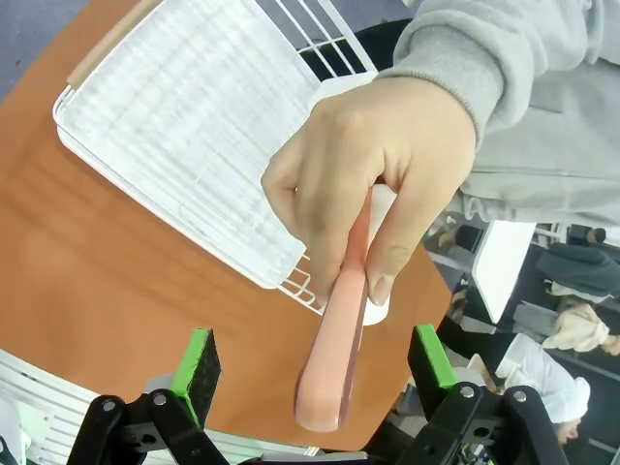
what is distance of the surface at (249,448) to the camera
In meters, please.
0.777 meters
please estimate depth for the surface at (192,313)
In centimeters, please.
49.1 centimeters
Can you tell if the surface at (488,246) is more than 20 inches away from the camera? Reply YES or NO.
YES
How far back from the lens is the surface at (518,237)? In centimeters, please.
133.9 centimeters
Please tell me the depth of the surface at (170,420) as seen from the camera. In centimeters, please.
8.5 centimeters
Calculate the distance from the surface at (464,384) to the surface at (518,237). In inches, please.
59.3 inches
